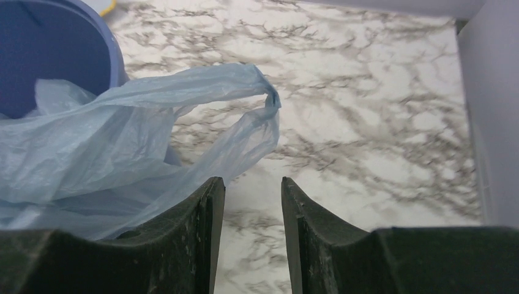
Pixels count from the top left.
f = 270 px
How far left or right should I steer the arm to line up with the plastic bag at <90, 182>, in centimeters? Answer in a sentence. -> Taken left-right from the claw, the plastic bag at <90, 182> is located 8.4 cm left.
